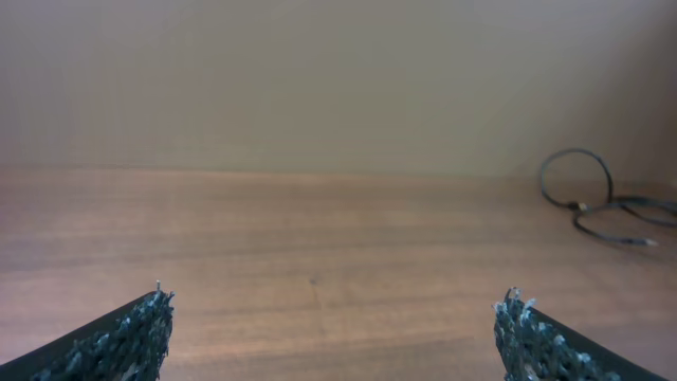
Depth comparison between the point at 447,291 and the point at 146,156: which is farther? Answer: point at 146,156
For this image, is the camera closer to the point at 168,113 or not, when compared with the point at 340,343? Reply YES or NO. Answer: NO
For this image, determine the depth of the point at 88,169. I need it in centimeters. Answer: 55
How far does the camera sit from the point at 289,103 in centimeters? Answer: 58
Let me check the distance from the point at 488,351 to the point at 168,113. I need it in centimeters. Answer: 55
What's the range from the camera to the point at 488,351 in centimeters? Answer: 33
